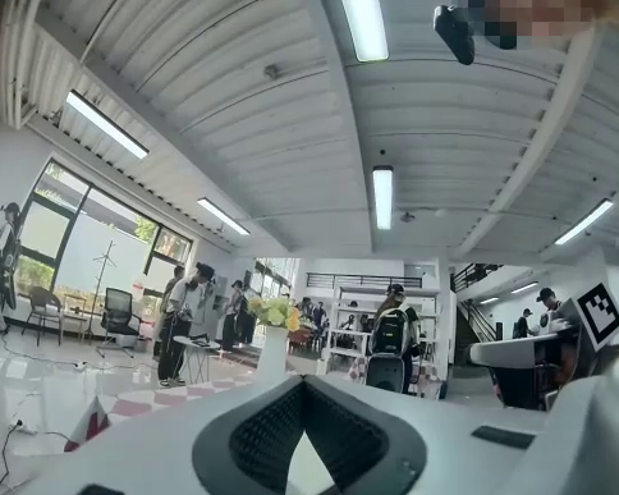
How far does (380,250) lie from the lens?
13.566ft

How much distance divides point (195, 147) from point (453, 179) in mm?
3406

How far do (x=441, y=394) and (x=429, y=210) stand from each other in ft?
10.140

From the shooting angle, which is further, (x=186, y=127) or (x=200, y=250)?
(x=200, y=250)

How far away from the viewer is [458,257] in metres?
3.539

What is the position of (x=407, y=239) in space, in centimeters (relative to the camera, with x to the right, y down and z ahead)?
(202.2, -19.4, 378.7)

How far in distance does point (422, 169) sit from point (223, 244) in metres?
4.775

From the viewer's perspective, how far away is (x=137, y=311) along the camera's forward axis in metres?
2.757

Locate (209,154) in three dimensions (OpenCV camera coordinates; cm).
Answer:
(-136.5, -132.1, 242.0)

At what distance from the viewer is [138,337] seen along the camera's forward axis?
2.324m

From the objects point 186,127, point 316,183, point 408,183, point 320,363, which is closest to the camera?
point 186,127

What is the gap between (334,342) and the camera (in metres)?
3.580

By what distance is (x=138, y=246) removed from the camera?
326.3 centimetres

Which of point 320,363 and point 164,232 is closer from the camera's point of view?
point 320,363

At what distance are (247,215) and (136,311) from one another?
9.135 ft

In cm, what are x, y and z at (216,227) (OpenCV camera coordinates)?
(-233.2, -55.7, 464.5)

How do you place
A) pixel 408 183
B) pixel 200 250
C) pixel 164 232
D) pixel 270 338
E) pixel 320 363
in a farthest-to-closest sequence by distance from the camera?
1. pixel 200 250
2. pixel 164 232
3. pixel 320 363
4. pixel 408 183
5. pixel 270 338

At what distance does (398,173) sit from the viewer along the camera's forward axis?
2.316m

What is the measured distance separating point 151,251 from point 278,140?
11.854 feet

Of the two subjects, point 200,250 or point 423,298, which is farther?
point 200,250

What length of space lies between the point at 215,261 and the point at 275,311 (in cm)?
480.8

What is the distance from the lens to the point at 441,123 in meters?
1.561

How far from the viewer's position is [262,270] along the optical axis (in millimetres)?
4962
